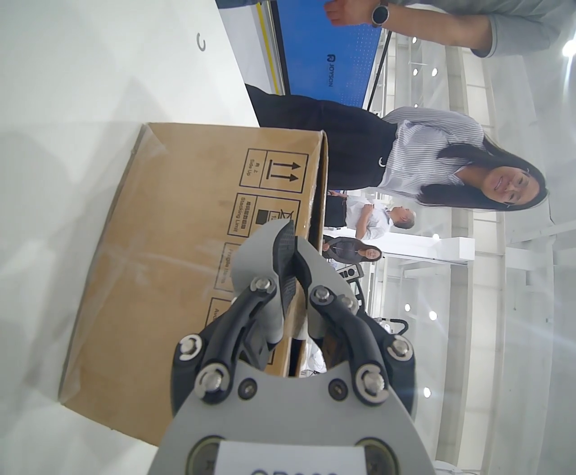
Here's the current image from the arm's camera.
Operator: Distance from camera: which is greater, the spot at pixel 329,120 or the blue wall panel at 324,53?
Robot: The blue wall panel at 324,53 is the more distant one.
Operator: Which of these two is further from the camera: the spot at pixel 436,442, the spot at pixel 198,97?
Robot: The spot at pixel 436,442 is farther.
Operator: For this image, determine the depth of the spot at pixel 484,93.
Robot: 4.35 m or so.
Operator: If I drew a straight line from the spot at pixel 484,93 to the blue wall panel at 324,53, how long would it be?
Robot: 4.70 m
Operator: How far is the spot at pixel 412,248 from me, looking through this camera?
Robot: Around 5.05 m.
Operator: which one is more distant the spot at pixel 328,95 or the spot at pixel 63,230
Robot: The spot at pixel 328,95, it's more distant.
